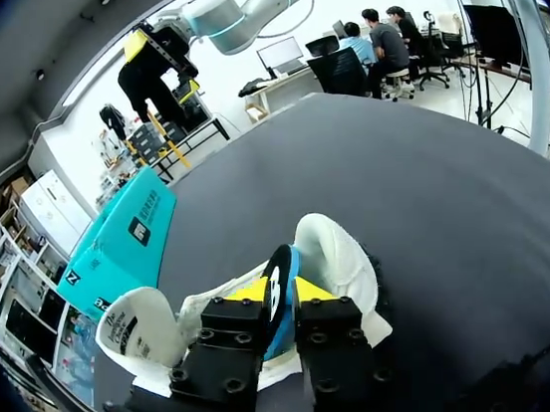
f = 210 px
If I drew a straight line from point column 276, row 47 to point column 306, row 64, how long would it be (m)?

My estimate is 0.500 meters.

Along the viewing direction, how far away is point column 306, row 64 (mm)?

2444 millimeters from the camera.

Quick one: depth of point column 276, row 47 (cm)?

I'd say 235.1 centimeters.

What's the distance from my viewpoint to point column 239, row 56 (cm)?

Around 241.8 centimeters.

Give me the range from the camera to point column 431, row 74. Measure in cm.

That's 191.6 centimeters.

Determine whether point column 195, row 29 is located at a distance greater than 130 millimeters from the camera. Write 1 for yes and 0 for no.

1

